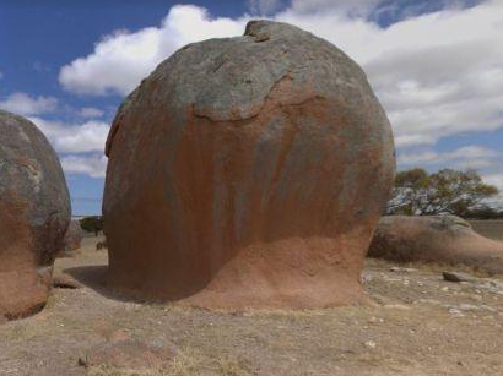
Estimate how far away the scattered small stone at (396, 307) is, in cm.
780.5
